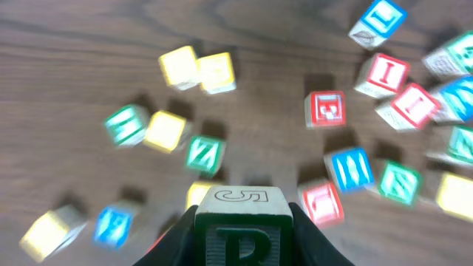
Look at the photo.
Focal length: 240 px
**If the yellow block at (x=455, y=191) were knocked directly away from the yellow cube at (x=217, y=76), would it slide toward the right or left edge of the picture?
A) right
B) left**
A

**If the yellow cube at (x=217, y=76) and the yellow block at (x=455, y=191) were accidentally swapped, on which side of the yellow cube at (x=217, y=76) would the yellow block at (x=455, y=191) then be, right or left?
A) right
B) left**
B

